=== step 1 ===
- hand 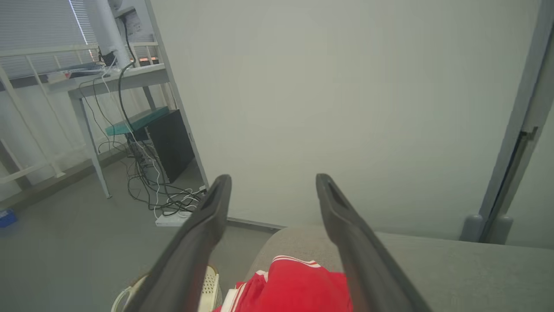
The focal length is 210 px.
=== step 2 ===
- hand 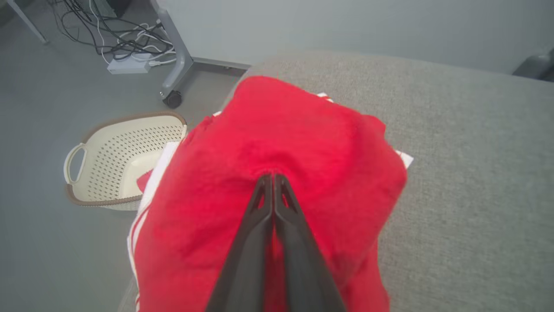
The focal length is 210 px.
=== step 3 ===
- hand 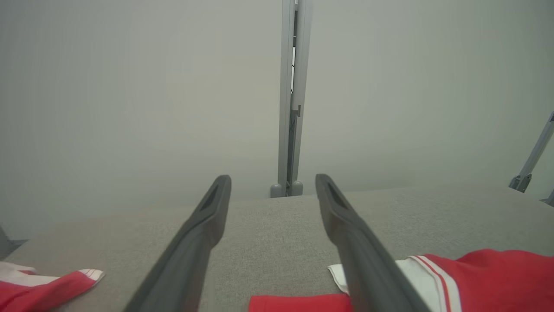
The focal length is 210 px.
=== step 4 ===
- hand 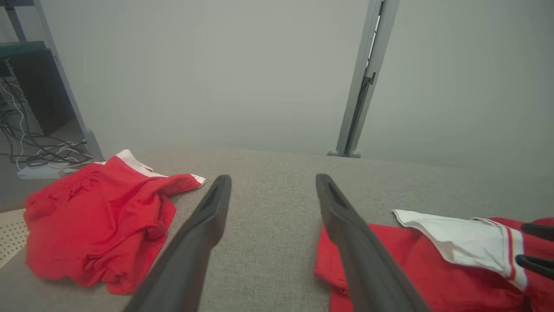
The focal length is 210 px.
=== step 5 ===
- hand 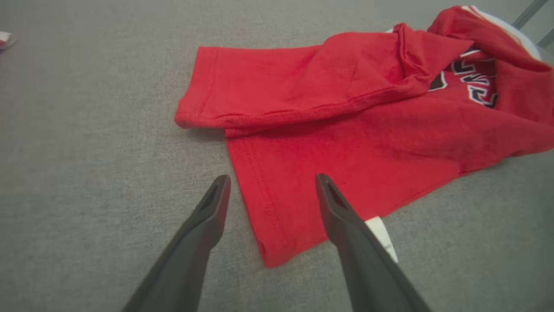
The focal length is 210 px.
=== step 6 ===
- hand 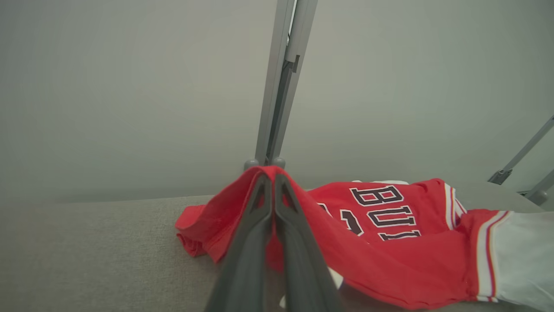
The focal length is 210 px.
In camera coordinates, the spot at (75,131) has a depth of 0.411 meters.
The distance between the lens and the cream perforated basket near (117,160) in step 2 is 0.629 meters.
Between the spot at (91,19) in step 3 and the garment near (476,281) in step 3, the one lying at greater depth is the spot at (91,19) in step 3.
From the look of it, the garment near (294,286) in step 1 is 0.266 meters from the camera.
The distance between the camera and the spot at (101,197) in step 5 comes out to 0.131 meters.
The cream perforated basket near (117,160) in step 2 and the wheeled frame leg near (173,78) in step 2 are 0.333 meters apart.
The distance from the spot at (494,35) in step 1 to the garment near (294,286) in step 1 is 0.606 meters.
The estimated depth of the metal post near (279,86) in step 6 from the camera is 0.468 meters.
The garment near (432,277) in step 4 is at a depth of 0.195 meters.
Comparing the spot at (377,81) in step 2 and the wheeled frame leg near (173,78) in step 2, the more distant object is the wheeled frame leg near (173,78) in step 2.
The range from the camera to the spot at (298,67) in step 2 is 0.274 meters.
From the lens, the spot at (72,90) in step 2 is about 0.888 meters away.
